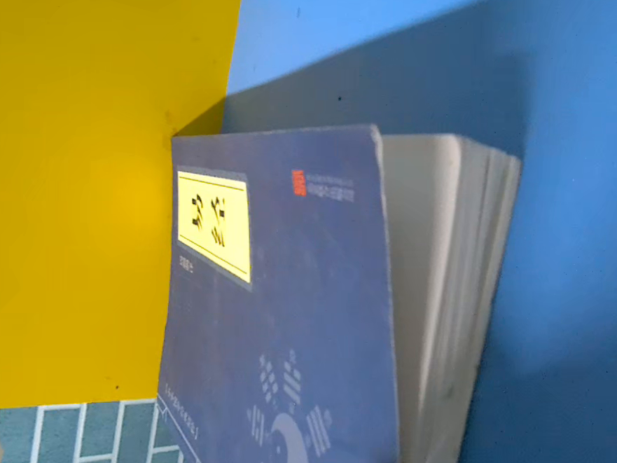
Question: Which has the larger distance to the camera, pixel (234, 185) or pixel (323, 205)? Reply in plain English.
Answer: It would be pixel (234, 185).

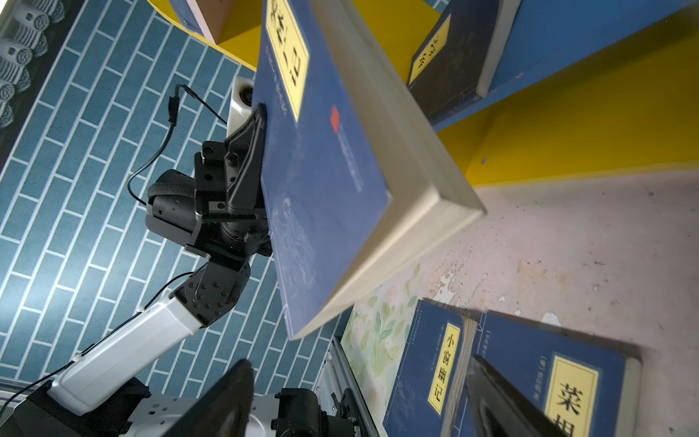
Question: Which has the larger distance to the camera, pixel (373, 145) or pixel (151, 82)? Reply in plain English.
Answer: It would be pixel (151, 82).

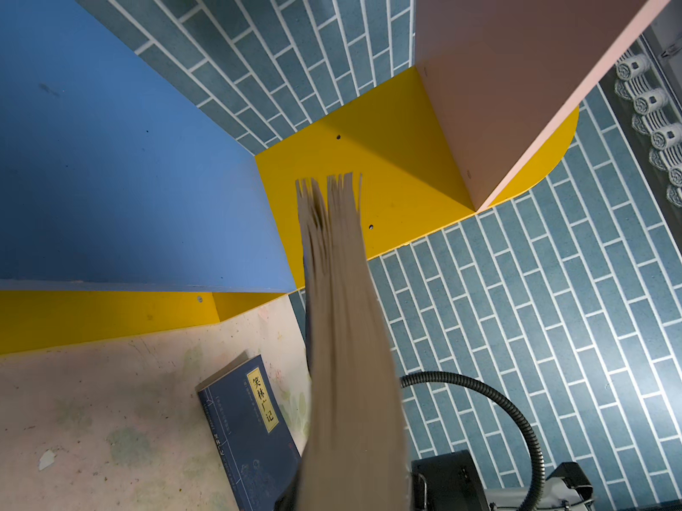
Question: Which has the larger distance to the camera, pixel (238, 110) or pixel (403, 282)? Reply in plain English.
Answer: It would be pixel (403, 282).

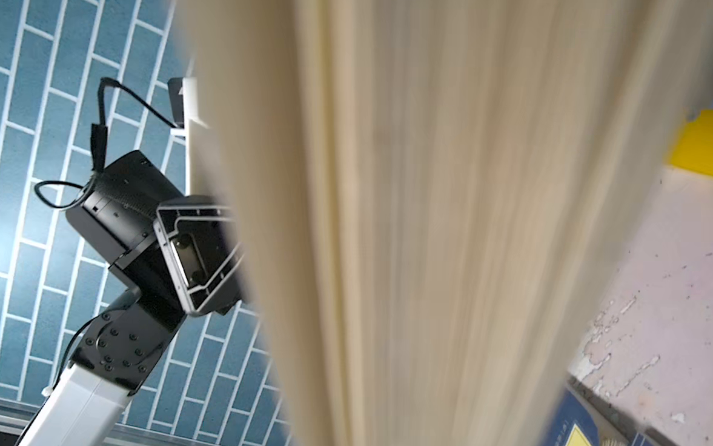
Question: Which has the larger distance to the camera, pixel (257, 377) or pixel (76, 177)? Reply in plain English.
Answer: It would be pixel (257, 377).

